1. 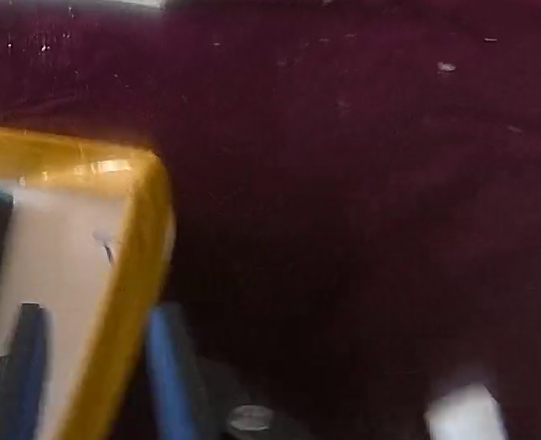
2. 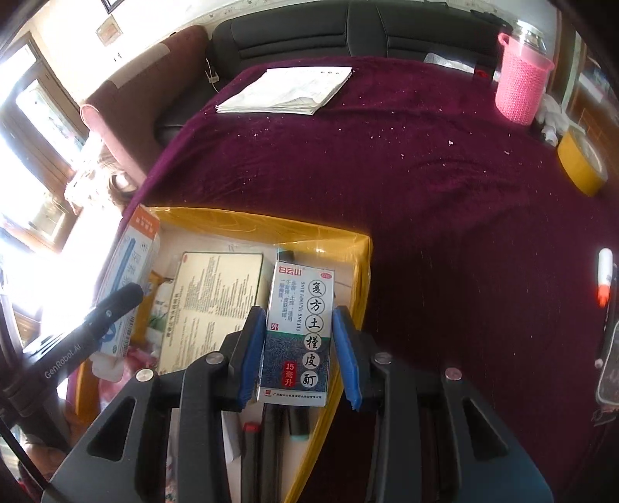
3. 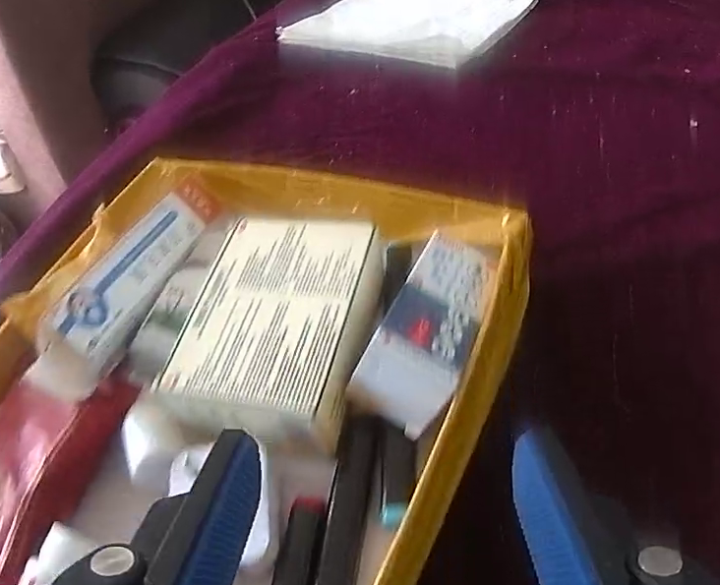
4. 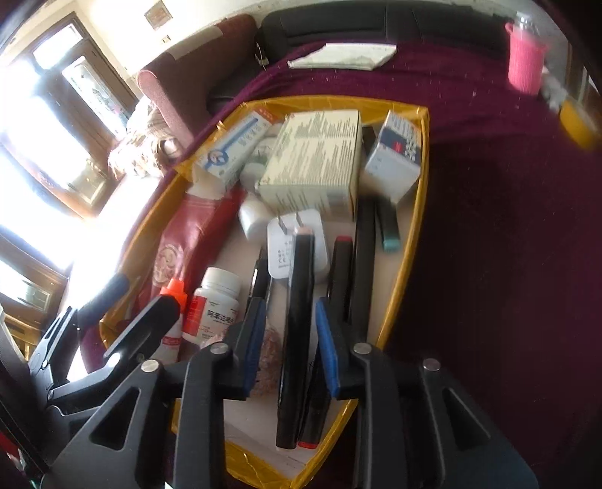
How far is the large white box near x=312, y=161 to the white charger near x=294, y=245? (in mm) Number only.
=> 71
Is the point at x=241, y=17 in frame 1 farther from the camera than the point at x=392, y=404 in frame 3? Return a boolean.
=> True
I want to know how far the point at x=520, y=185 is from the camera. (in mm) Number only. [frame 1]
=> 239
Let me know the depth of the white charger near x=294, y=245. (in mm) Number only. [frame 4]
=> 135
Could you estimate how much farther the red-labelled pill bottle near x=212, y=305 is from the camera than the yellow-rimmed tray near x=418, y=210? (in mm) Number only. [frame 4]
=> 23
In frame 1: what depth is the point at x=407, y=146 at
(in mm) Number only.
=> 249
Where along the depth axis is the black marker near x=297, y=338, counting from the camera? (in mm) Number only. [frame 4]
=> 114
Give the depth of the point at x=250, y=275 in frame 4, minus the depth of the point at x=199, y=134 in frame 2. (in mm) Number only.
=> -133
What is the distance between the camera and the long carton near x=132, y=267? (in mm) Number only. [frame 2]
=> 166
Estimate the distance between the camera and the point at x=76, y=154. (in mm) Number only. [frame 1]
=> 196
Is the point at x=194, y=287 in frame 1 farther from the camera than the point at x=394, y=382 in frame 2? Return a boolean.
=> True
